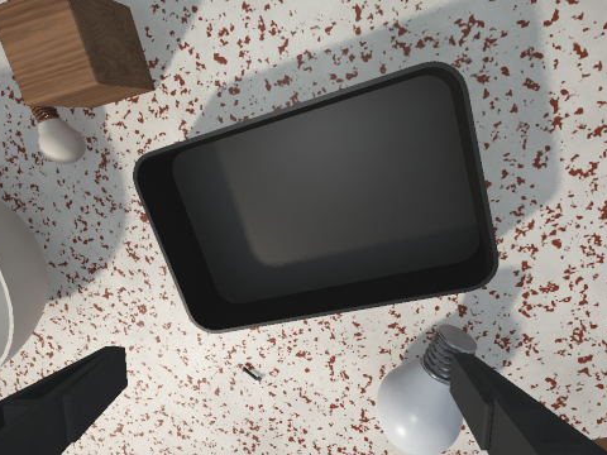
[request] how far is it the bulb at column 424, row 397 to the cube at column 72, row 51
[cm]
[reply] Approximately 27.3 cm.
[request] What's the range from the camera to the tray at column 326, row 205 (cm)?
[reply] About 24.0 cm from the camera.
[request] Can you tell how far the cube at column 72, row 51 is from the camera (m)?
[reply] 0.201 m or so.
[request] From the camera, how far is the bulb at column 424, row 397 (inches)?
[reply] I'd say 8.4 in.
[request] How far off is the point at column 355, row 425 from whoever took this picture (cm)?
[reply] That's 28.8 cm.
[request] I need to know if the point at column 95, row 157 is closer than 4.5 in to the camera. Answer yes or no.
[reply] no
